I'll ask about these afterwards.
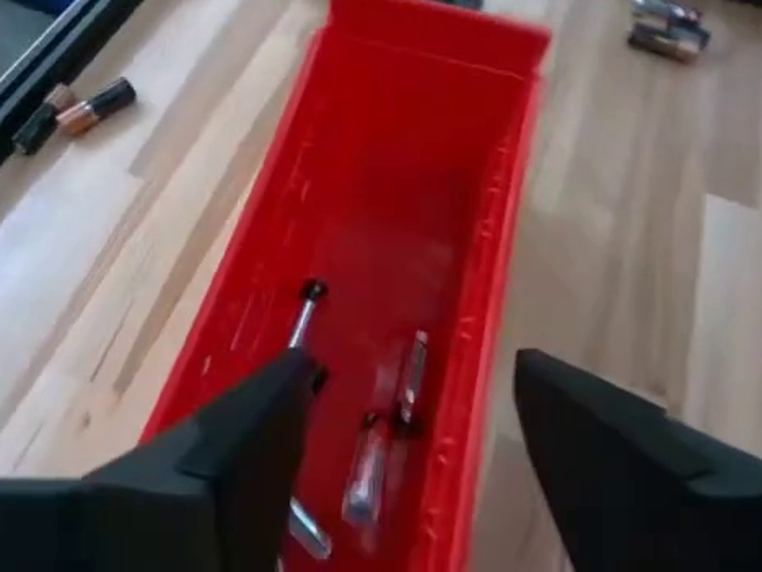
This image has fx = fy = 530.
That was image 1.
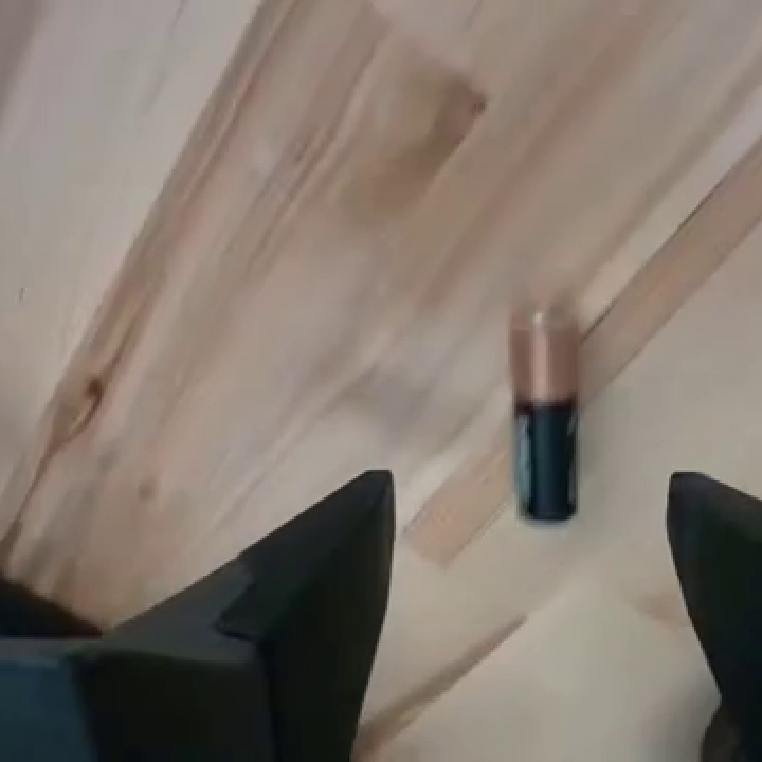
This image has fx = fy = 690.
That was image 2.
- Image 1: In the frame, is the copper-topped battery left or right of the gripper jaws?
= left
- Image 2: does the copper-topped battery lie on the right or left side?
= right
